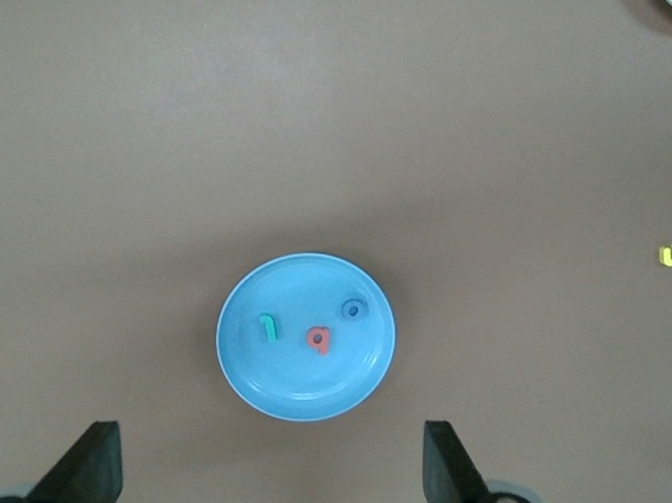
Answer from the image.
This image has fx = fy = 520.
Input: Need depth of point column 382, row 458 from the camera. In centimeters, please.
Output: Point column 382, row 458 sits about 64.3 centimeters away.
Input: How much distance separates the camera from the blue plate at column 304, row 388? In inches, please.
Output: It's roughly 23.5 inches from the lens.
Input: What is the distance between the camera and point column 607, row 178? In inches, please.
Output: Around 23.8 inches.
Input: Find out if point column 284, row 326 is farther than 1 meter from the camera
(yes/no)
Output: No.
